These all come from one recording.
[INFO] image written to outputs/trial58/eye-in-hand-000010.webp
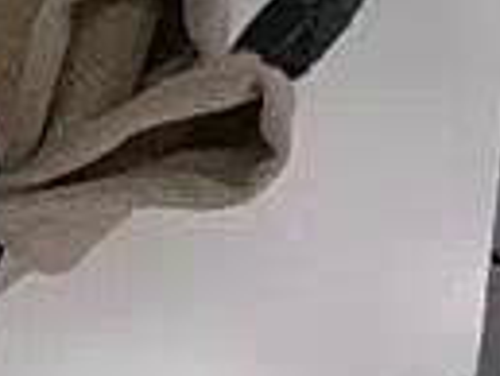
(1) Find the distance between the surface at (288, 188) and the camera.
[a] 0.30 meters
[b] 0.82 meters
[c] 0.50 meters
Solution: c
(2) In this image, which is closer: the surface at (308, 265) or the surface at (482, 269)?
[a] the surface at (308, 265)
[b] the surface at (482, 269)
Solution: a
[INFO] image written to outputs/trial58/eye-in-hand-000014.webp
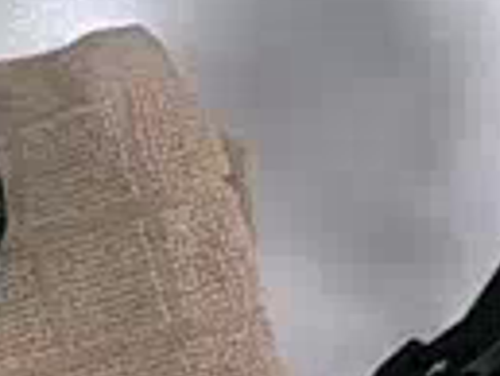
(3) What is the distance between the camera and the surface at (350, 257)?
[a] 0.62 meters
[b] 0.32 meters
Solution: b
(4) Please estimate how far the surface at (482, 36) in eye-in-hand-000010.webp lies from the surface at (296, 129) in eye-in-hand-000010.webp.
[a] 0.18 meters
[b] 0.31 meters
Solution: a
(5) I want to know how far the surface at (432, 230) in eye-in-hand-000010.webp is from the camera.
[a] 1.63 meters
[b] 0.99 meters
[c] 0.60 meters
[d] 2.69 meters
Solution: c
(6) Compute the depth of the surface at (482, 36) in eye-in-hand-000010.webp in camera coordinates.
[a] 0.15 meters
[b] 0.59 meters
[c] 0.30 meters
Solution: b
